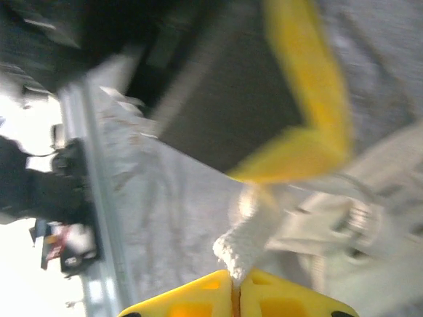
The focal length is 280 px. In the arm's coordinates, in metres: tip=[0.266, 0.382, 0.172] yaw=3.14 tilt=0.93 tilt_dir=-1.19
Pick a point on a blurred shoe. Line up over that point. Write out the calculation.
Blurred shoe: pixel (407, 218)
Where the gripper would land: (325, 285)
Gap right in the image ≈ 0.060 m
Gap up in the image ≈ 0.031 m
Image right, in the arm's axes = (cos(yaw), sin(yaw)) = (cos(3.14), sin(3.14)) = (-1.000, 0.002)
Image up, in the arm's axes = (-sin(yaw), cos(yaw)) = (-0.002, -1.000)
Move = gap right × image right + gap up × image up = 0.060 × (-1.000, 0.002) + 0.031 × (-0.002, -1.000) = (-0.060, -0.031) m
Goal = tip + move = (0.266, 0.382) + (-0.060, -0.031) = (0.206, 0.351) m
Distance to move = √((-0.060)² + (-0.031)²) = 0.068 m
Lined up before moving (within 0.02 m)? 0.068 ≥ 0.02, so no
